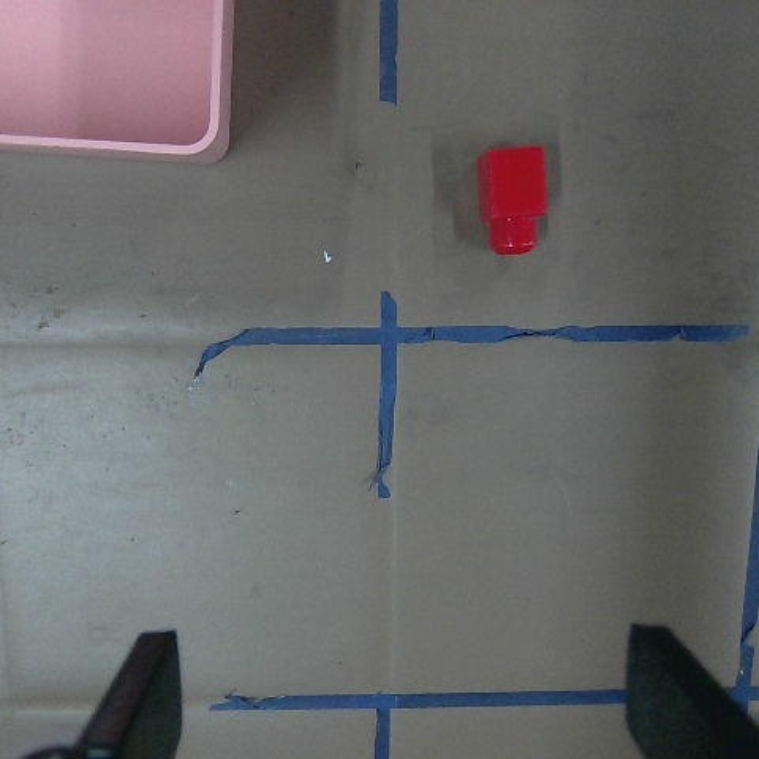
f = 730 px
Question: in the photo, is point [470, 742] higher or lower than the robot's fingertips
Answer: lower

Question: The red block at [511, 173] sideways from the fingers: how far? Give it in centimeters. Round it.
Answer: right 8 cm

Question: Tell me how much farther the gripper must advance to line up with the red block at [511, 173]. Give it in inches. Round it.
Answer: about 10 in

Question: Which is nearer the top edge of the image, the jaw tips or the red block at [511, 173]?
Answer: the red block at [511, 173]

